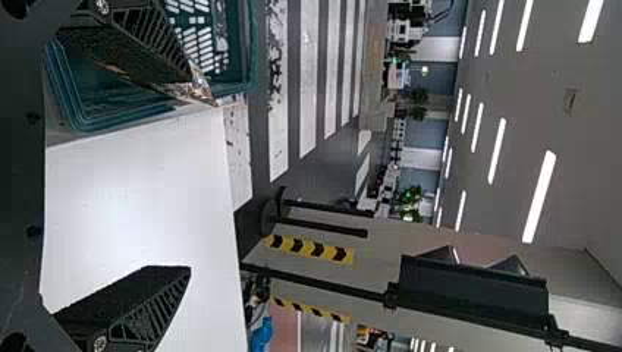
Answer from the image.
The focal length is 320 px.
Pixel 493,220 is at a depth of 5.538 meters.
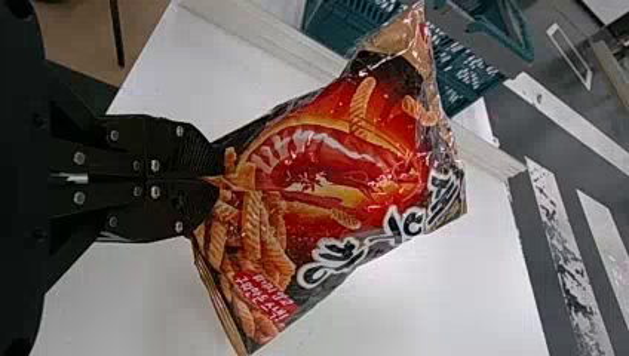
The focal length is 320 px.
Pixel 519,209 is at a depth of 2.147 meters.
